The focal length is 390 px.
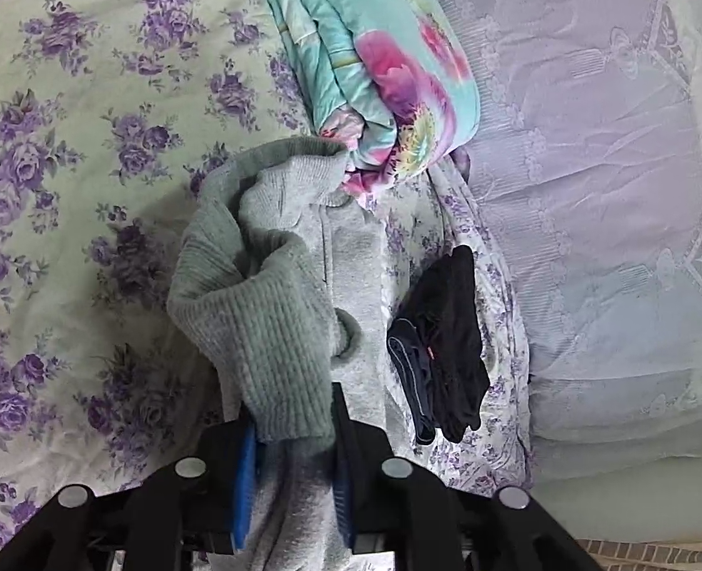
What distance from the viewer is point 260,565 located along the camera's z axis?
0.301 feet

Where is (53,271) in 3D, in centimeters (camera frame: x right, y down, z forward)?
(-15.0, -0.9, 15.2)

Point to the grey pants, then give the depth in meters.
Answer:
[285,339], 0.105 meters

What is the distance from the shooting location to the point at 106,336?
6.98 inches

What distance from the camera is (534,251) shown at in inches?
29.73

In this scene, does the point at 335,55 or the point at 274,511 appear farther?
the point at 335,55

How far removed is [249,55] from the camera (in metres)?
0.293

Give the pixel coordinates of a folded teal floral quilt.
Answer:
[359, 45]

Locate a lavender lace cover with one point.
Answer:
(609, 201)

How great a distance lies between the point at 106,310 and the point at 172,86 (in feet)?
0.532

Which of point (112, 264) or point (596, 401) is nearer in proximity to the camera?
point (112, 264)

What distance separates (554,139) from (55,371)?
80.9 cm

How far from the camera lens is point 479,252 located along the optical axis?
72.4 centimetres

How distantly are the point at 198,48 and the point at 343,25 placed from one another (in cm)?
16.4

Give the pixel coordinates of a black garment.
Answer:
(447, 339)

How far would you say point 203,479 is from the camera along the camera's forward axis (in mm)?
69

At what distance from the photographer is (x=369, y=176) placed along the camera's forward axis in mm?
401

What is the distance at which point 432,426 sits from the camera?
2.017 feet

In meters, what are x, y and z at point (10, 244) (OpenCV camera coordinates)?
(-0.163, -0.023, 0.131)

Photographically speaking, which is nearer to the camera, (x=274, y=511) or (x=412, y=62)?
(x=274, y=511)

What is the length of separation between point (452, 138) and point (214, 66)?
1.165 ft
